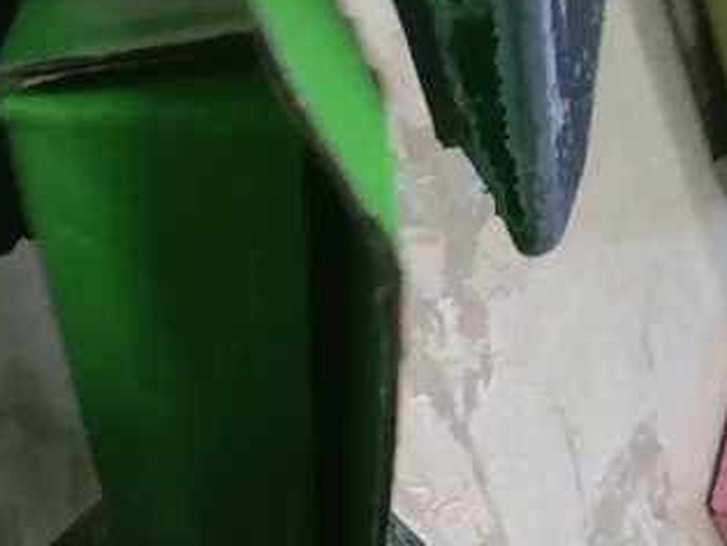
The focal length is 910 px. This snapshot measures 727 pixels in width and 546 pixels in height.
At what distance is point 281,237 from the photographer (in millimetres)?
70

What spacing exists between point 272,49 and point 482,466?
26.0 cm

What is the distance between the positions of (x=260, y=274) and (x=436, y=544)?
0.758ft

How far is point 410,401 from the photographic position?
0.282 metres

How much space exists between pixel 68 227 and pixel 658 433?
38.7 centimetres

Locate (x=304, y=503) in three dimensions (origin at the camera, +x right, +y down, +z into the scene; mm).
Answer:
(-6, 22, 85)

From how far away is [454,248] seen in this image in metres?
0.308

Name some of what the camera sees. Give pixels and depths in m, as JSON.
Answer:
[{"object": "paper box", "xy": [211, 403], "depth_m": 0.078}]

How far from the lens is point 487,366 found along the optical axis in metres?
0.316

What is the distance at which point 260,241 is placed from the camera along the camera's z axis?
0.070 metres

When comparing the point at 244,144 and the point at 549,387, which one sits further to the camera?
the point at 549,387

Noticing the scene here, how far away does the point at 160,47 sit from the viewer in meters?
0.065

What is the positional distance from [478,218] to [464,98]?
0.842ft

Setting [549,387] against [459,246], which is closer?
[459,246]

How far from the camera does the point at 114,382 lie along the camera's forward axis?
2.99 inches

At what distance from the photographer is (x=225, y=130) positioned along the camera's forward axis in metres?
0.065

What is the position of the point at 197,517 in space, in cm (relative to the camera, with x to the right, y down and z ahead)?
(-1.6, 2.4, 8.5)

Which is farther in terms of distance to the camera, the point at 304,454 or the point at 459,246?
the point at 459,246
